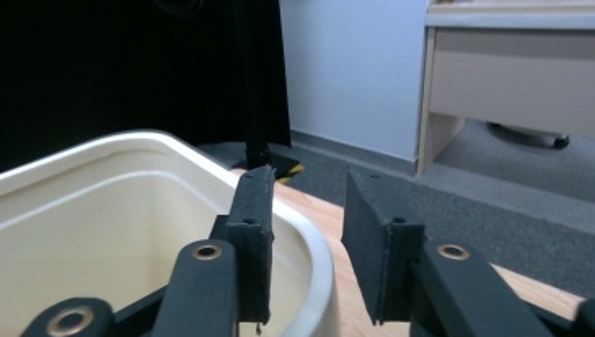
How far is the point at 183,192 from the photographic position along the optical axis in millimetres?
200

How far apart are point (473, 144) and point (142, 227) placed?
6.286 feet

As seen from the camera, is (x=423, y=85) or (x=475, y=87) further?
(x=423, y=85)

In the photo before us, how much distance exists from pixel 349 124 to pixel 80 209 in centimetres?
166.5

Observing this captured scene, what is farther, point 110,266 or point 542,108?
point 542,108

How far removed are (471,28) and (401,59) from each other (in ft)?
0.897

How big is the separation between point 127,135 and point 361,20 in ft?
4.795

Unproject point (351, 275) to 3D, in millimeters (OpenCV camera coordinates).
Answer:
(72, 144, 477)

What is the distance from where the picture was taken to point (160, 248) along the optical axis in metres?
0.225

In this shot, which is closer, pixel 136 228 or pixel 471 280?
pixel 471 280

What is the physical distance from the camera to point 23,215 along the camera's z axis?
0.583 ft

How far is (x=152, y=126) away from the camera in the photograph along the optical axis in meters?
1.489

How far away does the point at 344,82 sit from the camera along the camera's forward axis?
169.1cm

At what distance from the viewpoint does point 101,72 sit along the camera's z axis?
126.2 centimetres

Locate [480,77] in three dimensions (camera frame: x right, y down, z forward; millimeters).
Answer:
(671, -336, 1336)

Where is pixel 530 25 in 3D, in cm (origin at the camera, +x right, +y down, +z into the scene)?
(73.0, -45.0, 114.6)

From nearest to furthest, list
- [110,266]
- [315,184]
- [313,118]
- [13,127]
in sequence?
[110,266] → [13,127] → [315,184] → [313,118]

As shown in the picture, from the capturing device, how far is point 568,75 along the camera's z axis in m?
1.167

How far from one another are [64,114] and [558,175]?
1983 mm

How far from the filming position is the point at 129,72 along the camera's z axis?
1.342 meters

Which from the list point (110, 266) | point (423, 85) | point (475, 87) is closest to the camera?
point (110, 266)

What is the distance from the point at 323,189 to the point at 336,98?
0.463 m

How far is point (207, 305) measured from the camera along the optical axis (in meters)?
0.055
